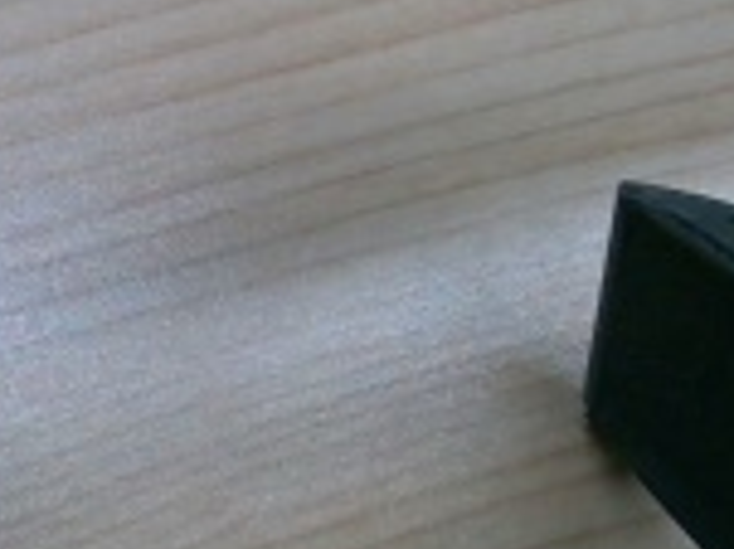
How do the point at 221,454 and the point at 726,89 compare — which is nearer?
the point at 221,454

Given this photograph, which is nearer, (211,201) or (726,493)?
(726,493)

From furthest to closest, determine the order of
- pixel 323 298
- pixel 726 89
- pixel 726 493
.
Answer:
pixel 726 89 > pixel 323 298 > pixel 726 493

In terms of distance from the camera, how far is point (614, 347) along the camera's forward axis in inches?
3.79

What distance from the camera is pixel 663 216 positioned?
0.291 feet

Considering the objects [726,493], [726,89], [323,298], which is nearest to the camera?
[726,493]

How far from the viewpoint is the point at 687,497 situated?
8.9 centimetres

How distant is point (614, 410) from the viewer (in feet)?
0.35

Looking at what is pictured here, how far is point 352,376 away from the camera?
10.9cm

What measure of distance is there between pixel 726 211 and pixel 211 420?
0.05 m

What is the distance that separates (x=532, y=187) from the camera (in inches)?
4.85

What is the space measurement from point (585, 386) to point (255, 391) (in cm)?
3.2

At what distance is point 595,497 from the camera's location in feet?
0.36

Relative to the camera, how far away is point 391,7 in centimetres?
13.0

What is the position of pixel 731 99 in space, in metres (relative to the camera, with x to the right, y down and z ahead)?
(0.041, -0.021, 0.134)

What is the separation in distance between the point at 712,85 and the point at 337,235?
50 mm

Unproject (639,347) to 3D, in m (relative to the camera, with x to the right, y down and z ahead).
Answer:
(0.021, 0.006, 0.093)

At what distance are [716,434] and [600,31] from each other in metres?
0.06

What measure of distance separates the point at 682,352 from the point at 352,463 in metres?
0.03

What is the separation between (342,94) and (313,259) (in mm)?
22

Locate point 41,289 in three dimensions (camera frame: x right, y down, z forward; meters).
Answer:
(-0.033, 0.002, 0.106)

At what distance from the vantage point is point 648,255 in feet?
0.30

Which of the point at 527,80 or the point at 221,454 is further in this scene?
the point at 527,80
